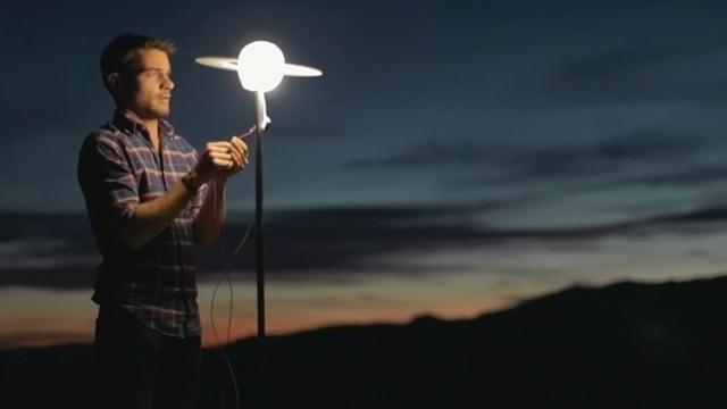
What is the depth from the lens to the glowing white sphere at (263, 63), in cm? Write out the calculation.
Edges: (262, 40), (262, 92)
Real size across the line of sight ≈ 18.0 cm
Size in pixels = 92 - 40 = 52 px
Focal length ≈ 960 px
Distance = focal length * real size / size in pixels = 960 * 18.0 / 52 = 332.3 cm
